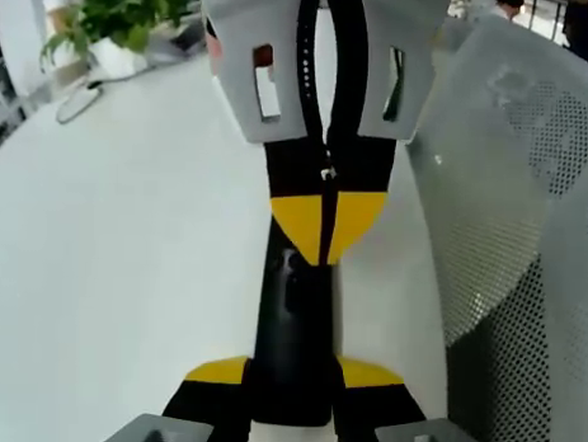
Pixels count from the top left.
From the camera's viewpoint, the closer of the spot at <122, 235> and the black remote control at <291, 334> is the black remote control at <291, 334>.
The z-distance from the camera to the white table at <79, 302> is 15.9 centimetres.
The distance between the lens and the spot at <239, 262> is 17.6 centimetres.
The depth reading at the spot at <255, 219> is 19.7 centimetres.
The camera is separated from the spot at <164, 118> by 31.0 centimetres.
